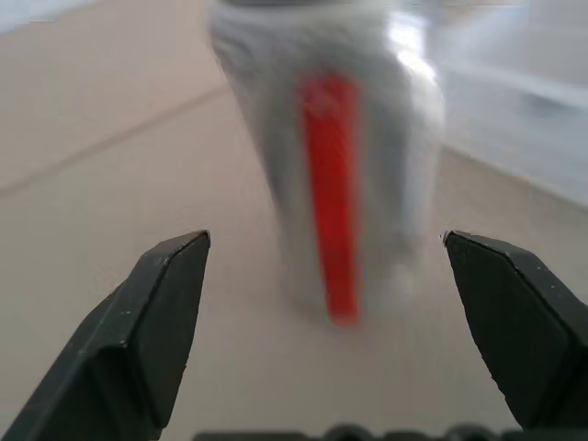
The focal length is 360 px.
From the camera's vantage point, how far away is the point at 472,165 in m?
0.178

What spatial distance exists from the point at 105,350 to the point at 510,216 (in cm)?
15.8

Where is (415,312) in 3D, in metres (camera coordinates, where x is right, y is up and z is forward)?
(0.043, -0.032, 0.127)

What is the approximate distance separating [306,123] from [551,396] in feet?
0.224

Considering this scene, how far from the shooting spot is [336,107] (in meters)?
0.073

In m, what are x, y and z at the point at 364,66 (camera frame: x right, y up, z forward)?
(0.013, 0.029, 0.067)

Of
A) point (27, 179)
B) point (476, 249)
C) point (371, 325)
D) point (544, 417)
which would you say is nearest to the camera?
point (544, 417)

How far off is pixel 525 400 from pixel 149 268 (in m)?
0.078

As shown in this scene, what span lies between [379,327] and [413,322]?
12mm

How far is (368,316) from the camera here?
0.130 metres

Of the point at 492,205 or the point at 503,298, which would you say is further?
the point at 492,205

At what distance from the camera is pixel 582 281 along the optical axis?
0.127 m

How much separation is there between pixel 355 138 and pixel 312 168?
0.45 inches

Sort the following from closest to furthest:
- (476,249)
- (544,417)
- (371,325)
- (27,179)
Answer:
(544,417), (476,249), (371,325), (27,179)

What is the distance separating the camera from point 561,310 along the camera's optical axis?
2.48 inches

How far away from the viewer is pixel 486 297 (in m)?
0.082

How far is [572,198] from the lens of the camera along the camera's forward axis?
0.510ft

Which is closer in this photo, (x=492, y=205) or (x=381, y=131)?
(x=381, y=131)

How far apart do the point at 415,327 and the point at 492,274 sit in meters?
0.049

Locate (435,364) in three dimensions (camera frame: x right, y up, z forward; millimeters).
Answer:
(43, -43, 109)

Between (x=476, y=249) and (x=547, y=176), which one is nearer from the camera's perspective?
(x=476, y=249)

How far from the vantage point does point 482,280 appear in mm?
84

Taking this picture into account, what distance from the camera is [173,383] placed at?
7.1cm
